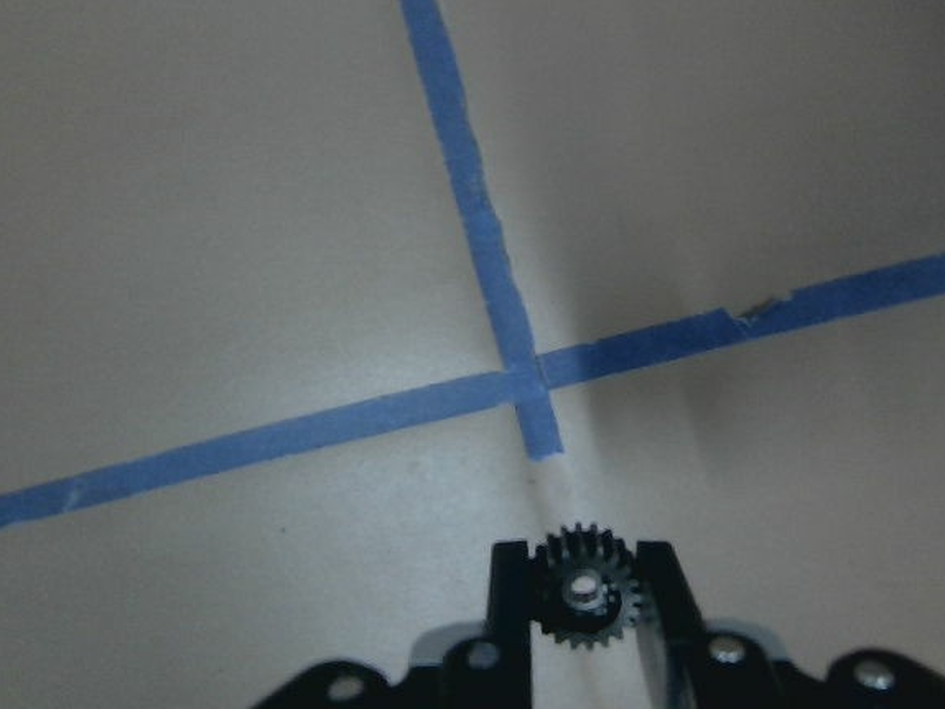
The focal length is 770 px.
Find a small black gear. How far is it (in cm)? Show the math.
Location: (590, 597)
Opposite edges: (584, 530), (591, 646)
Size in the image = sqrt((591 - 584)^2 + (646 - 530)^2) = 116 px
Real size: about 2.2 cm
Depth = focal length * real size / size in the image = 770 * 2.2 / 116 = 14.6 cm
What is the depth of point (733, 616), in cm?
20.8
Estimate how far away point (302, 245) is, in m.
0.204
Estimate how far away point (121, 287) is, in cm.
21.2
